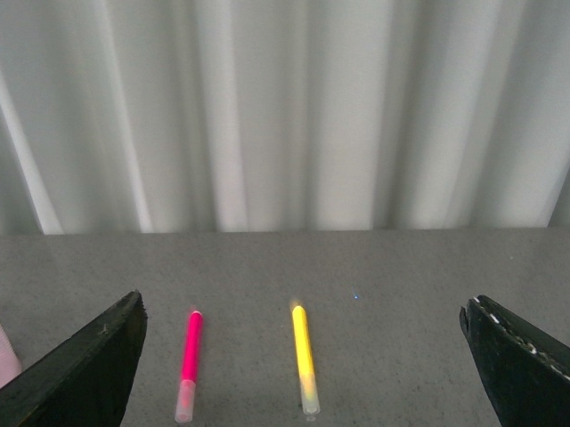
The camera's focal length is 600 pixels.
**Question:** Find the depth of the pink pen near column 190, row 359.
**Answer:** About 48.8 centimetres.

**Question:** How far back from the lens is point column 103, row 138?
**Answer:** About 66.1 centimetres.

**Question:** What's the spatial distance between point column 524, row 382 and the pink pen near column 190, row 359?
**Answer:** About 42.3 centimetres.

**Question:** Of the two, point column 524, row 382 and point column 364, row 307, which one is farther back?
**Answer:** Point column 364, row 307.

**Question:** Depth reading at point column 309, row 227?
**Answer:** About 73.5 centimetres.

**Question:** Measure how far point column 103, row 138 and point column 309, row 127 are from each other.
**Answer:** About 22.6 centimetres.

**Question:** Is it point column 502, row 92 or point column 391, row 366 that's farther from the camera?
**Answer:** Point column 502, row 92.

**Question:** At what distance from the camera does point column 309, row 127 appear?
**Answer:** About 65.9 centimetres.

